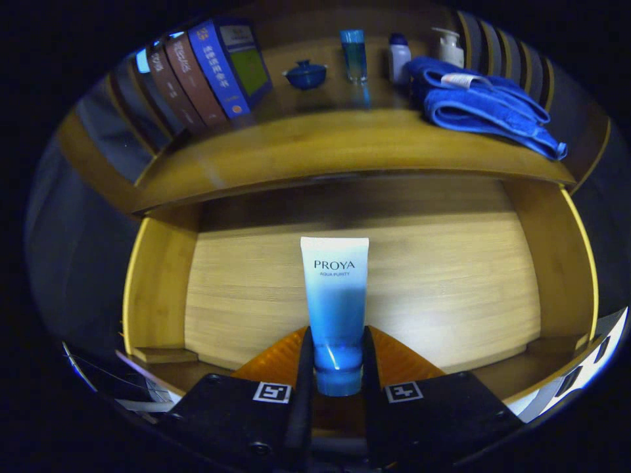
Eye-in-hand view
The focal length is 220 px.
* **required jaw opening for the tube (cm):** 3.5
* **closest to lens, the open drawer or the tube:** tube
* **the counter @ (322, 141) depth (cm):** 16.9
